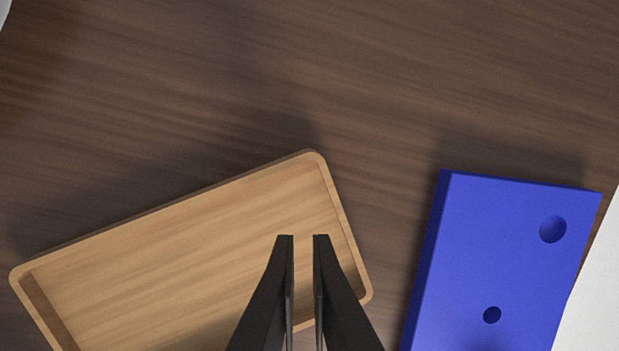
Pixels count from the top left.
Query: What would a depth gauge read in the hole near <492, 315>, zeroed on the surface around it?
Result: 0.3 in.
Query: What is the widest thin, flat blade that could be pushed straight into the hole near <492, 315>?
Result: 0.4 in.
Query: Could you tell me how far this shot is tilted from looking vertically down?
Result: 14 degrees.
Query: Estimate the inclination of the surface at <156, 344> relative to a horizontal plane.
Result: 0 degrees.
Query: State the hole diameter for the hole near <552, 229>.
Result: 0.6 in.
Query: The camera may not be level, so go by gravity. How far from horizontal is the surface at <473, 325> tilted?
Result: 0 degrees.
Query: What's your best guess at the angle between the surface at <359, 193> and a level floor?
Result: 0 degrees.
